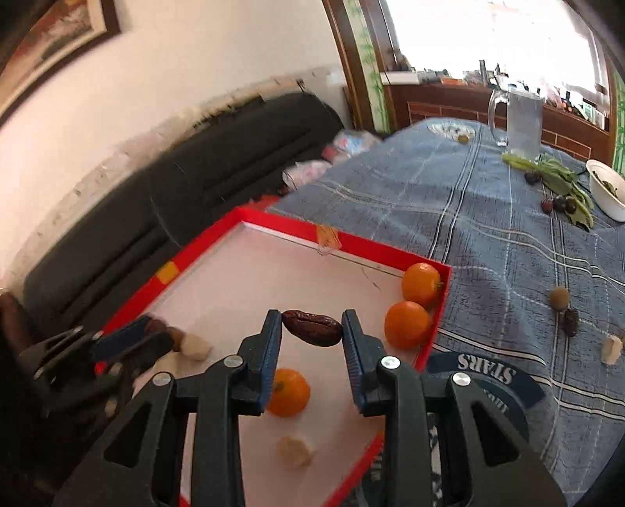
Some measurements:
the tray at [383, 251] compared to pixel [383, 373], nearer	pixel [383, 373]
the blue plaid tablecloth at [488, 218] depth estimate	23 cm
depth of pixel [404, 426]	5 cm
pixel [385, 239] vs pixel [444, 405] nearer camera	pixel [444, 405]
